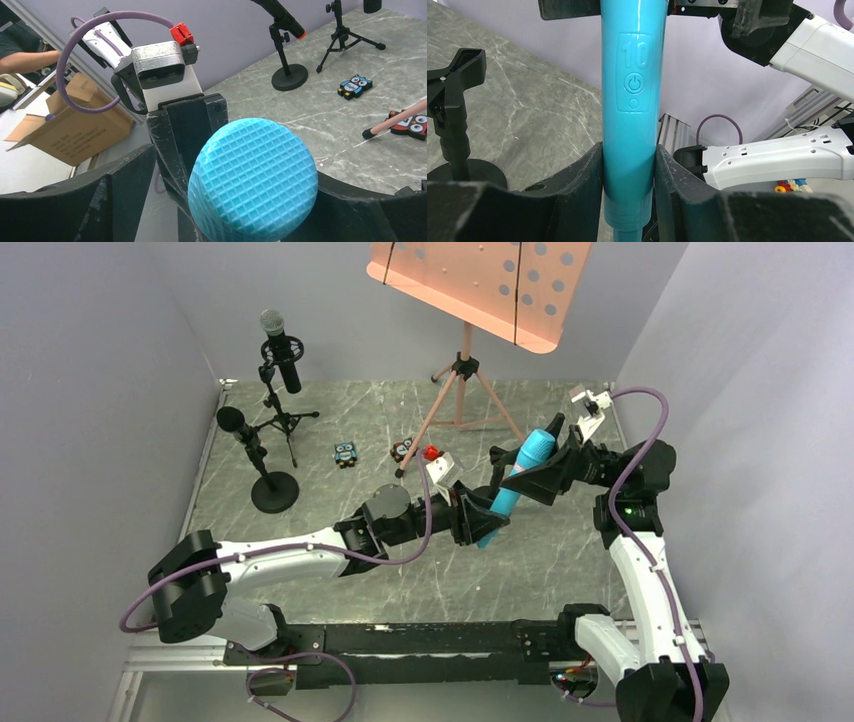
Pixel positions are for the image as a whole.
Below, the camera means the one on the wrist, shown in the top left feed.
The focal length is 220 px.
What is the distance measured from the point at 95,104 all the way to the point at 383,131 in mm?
907

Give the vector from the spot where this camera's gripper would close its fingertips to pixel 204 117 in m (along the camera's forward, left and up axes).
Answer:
(0.071, 0.007, 0.021)

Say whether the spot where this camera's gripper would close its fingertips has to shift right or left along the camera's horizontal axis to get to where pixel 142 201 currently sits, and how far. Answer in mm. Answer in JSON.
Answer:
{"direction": "left", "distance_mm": 37}

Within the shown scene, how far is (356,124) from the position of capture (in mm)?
501

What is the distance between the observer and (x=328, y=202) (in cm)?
6.3

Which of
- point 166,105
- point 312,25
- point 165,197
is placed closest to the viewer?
point 166,105

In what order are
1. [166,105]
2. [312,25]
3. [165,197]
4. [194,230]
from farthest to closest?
[312,25] → [165,197] → [194,230] → [166,105]

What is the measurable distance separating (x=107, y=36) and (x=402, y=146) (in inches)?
24.34

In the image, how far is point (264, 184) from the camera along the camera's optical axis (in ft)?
0.219

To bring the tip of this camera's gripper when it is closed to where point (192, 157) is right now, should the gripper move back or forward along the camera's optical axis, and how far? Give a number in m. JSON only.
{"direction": "forward", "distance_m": 0.074}

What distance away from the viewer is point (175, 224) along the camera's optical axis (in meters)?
0.553

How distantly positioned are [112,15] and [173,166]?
0.530ft

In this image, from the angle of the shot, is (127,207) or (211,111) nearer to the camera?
(127,207)

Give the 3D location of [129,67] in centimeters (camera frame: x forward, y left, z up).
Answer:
(24.4, 9.9, 5.8)

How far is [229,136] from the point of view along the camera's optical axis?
7.6 centimetres

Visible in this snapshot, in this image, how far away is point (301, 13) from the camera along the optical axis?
0.811 meters

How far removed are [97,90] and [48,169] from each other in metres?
0.966

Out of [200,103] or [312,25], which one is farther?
[312,25]

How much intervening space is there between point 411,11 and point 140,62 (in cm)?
82.4

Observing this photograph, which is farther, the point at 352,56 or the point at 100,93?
the point at 100,93

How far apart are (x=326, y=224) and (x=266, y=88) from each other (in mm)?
698

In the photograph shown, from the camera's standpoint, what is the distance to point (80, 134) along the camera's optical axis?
0.909m

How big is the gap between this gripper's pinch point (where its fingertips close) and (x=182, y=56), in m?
0.087

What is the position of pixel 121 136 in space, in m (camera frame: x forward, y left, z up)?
(0.952, 0.417, -0.071)

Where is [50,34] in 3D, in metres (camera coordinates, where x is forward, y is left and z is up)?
(0.712, 0.548, 0.280)

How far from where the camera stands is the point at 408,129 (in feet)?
1.394

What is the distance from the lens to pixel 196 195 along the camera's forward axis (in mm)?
75
